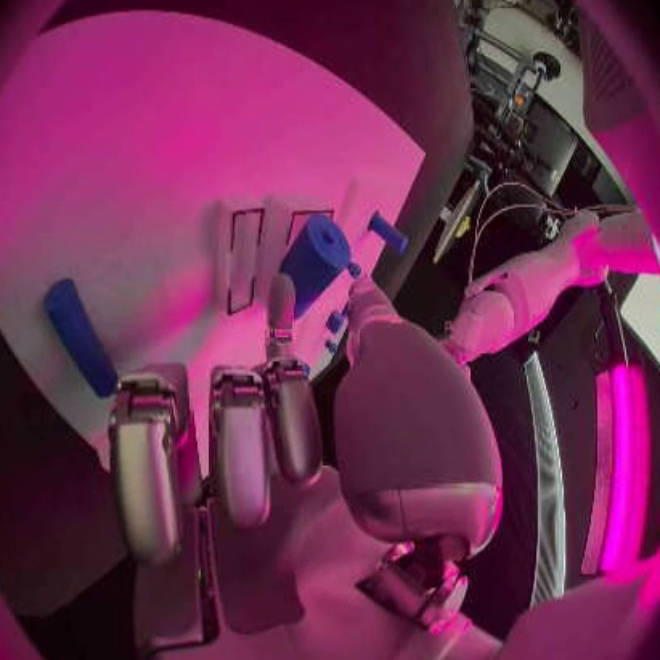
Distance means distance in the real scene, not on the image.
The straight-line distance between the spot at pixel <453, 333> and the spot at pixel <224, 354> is thirty-seven centimetres.
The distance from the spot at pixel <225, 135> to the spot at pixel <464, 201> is one hundred seventy-one centimetres.
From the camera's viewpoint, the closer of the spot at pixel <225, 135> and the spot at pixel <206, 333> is the spot at pixel <225, 135>.
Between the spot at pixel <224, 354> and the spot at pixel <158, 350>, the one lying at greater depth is the spot at pixel <224, 354>.
